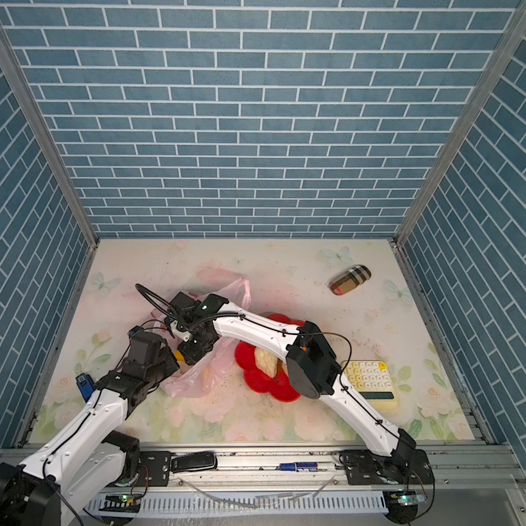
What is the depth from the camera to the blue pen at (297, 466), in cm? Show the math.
Edge pixels: (276, 466), (318, 466)
Real span ≈ 9.8 cm
Span in the image = 318 − 276 = 42 px
Focal length ≈ 320 px
Distance from the camera = focal length × real span ÷ span in the image = 320 × 9.8 ÷ 42 = 74.7 cm
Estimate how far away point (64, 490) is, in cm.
44.8
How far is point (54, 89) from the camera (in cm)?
85.1
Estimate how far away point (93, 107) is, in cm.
89.0
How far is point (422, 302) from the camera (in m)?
1.122
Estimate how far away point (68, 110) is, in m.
0.899
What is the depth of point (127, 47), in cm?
77.9
